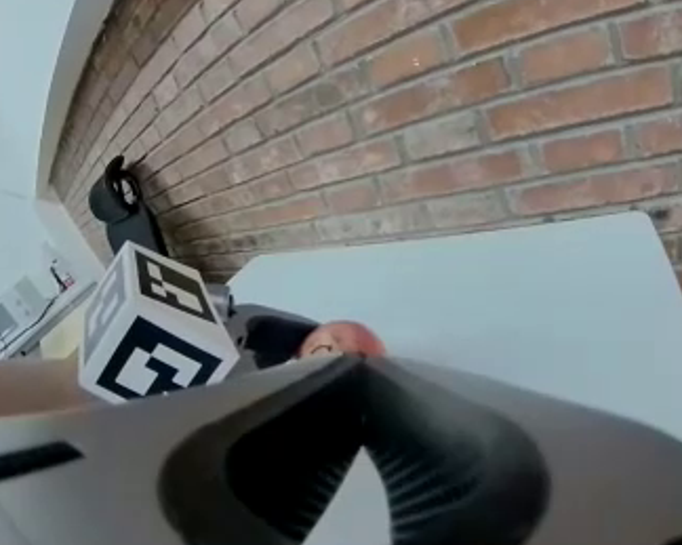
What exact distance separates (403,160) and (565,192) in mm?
232

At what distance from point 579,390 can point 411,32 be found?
1.373 ft

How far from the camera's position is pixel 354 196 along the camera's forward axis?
20.77 inches

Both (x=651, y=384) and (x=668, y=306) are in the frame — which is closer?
(x=651, y=384)

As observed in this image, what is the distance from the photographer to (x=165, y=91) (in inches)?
23.50

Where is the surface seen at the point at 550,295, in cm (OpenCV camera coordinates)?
(22.3, 3.3, 30.4)

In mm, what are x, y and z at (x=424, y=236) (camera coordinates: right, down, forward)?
(136, -57, 510)

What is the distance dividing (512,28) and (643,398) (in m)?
0.38

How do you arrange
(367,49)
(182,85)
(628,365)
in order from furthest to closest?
1. (182,85)
2. (367,49)
3. (628,365)

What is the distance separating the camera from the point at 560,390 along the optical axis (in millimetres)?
229

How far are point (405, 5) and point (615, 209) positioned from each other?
0.38 meters

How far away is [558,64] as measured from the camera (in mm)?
252

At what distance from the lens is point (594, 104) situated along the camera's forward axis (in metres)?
0.26

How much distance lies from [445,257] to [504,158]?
0.17m

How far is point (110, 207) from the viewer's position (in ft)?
2.72

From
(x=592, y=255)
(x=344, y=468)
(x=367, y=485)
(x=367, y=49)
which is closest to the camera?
(x=344, y=468)

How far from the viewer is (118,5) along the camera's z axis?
0.49 metres

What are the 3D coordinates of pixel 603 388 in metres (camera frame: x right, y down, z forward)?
(0.203, 0.103, 0.207)

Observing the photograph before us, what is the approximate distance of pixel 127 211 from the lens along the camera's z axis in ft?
2.62

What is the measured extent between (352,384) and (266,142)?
0.54 m

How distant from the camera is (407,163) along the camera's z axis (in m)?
0.44

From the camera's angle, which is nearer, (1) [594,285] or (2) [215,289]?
(2) [215,289]

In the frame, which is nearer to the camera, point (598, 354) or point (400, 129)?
point (598, 354)
